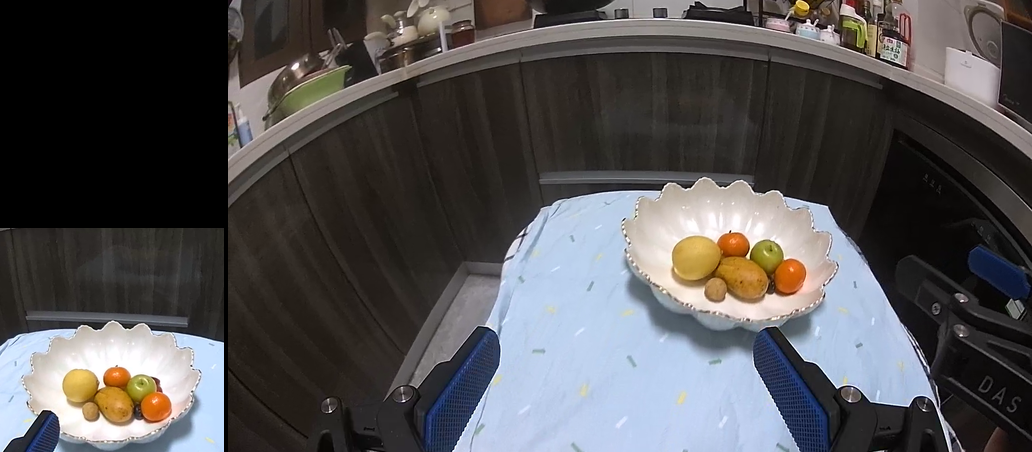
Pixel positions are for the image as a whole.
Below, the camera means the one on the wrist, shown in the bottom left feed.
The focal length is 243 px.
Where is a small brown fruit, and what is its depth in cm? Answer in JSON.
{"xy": [90, 411], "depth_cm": 35.6}
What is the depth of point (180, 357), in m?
0.43
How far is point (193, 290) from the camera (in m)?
0.72
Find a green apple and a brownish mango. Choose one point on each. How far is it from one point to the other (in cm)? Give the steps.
Green apple: at (141, 387), depth ≈ 37.2 cm
Brownish mango: at (116, 404), depth ≈ 34.9 cm
Difference across the image ≈ 4.2 cm
Depth difference = 37.2 − 34.9 = 2.3 cm
Distance = √(difference across the image² + depth difference²) = √(4.2² + 2.3²) = 4.8 cm
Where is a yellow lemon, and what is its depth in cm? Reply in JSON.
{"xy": [79, 385], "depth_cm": 36.8}
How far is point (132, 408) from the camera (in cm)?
35.4
